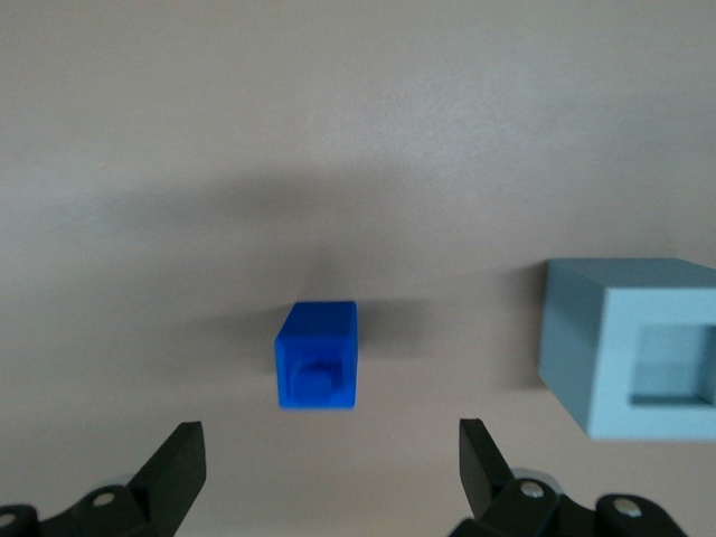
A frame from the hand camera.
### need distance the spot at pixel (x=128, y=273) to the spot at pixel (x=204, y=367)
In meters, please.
0.087

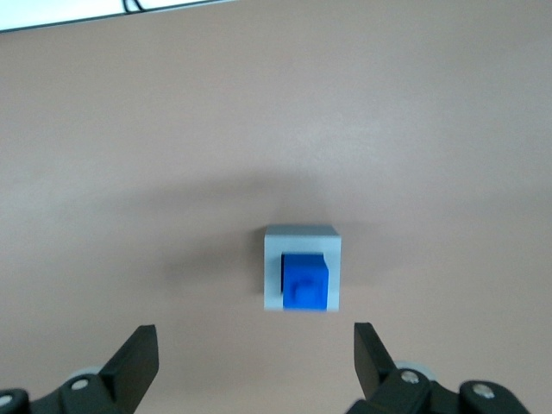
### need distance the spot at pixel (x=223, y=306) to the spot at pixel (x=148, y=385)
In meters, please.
0.374

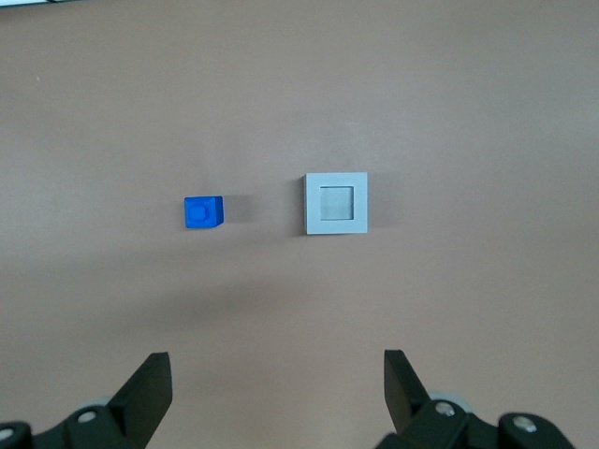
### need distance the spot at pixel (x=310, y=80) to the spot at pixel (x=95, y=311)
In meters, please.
0.531

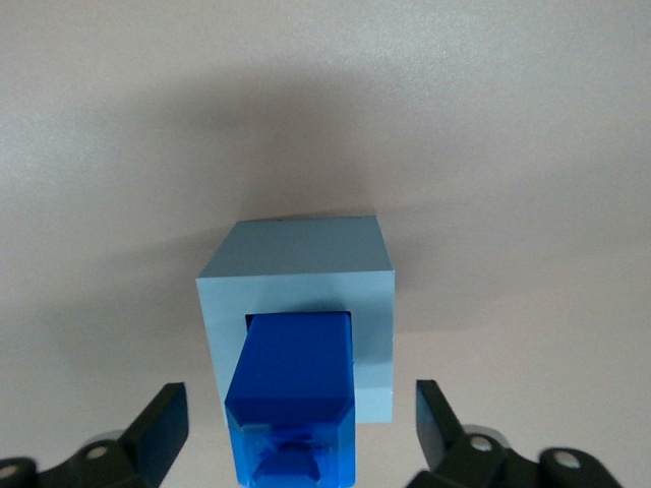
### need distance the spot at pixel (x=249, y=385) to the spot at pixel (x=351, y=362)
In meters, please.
0.041

